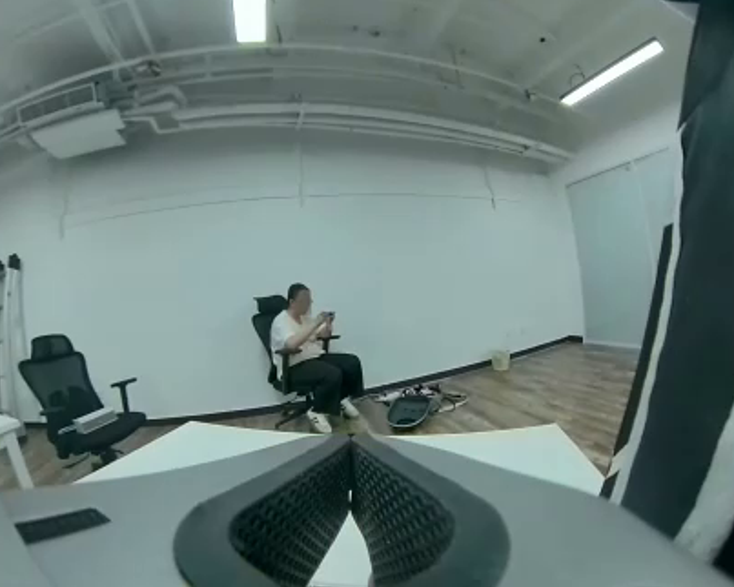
Operator: Would you say the surface at (580,172) is behind the person at pixel (312,350), depth-wise, from the camera's view? (Y/N)
Robot: Y
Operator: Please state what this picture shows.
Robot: The picture shows a wide-angle view of a room with white walls, where a person sits in a black office chair behind a white surface, with part of a gripper visible in the foreground.
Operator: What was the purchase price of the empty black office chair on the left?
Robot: The price of the chair cannot be determined from the photo.
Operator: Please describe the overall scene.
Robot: The scene is an indoor room with white walls, exposed pipes along the ceiling, bright ceiling lights and a wood-look floor. A person in a light top and dark trousers sits in a black office chair near the back wall, holding a small object, while another black chair stands to the left with an object resting on its seat. Various items and cables lie on the floor to the right of the person, and a white surface and dark textured gripper fingers occupy the foreground.
